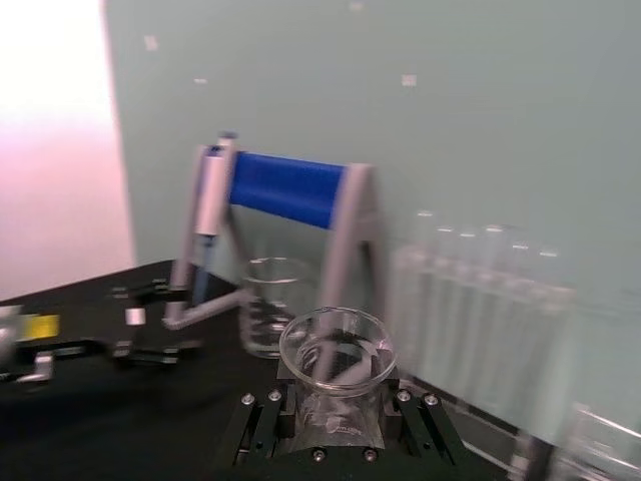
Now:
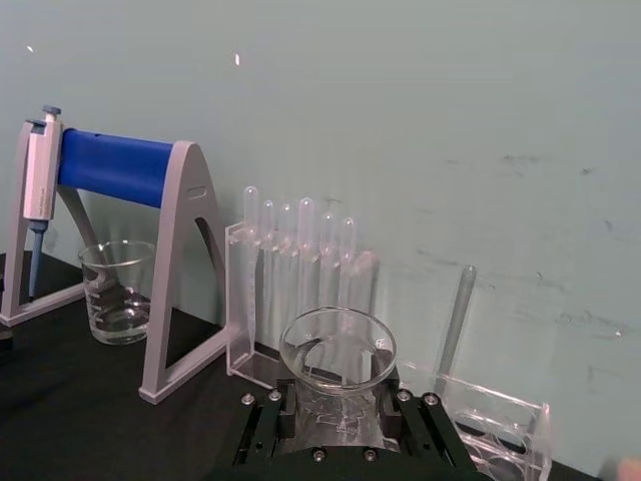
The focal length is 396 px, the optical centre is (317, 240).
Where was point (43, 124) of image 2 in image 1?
[220, 148]
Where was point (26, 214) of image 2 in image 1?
[199, 229]
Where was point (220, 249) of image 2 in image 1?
[384, 273]
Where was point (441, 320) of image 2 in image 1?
out of view
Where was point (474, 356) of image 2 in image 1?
out of view
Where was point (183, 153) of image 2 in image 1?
[356, 175]
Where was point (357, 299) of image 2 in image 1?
[536, 339]
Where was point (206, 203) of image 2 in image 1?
[374, 227]
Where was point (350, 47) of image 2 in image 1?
[551, 59]
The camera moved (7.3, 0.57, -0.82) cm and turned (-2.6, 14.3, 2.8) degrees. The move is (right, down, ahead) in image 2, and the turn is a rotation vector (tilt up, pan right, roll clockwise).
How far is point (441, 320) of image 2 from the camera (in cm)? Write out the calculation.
In image 1: out of view, so can't triangulate
Depth by eye: about 40.2 cm
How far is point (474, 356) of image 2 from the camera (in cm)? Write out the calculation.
In image 1: out of view, so can't triangulate
Depth by eye: about 39.6 cm
